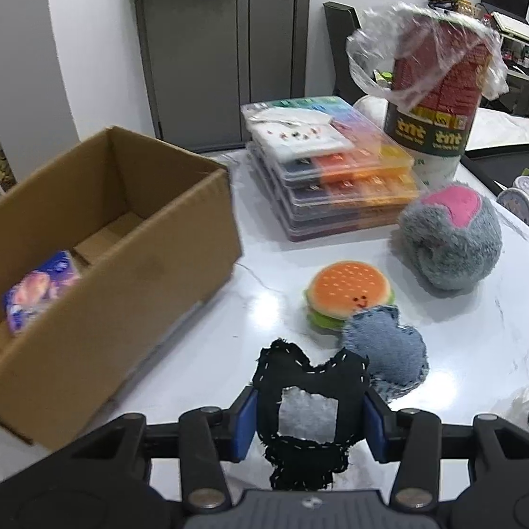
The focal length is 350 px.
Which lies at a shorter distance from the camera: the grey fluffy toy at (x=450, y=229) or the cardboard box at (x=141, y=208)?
Of the grey fluffy toy at (x=450, y=229) and the cardboard box at (x=141, y=208), nearest the camera position is the grey fluffy toy.
